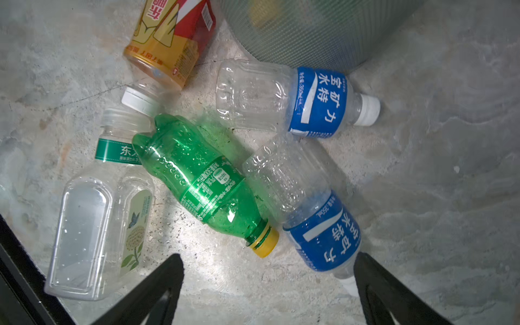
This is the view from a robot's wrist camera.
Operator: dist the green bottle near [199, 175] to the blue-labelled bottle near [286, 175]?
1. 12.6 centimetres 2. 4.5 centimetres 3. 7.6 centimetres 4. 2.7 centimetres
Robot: 3
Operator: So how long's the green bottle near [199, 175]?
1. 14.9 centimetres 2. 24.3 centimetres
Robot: 1
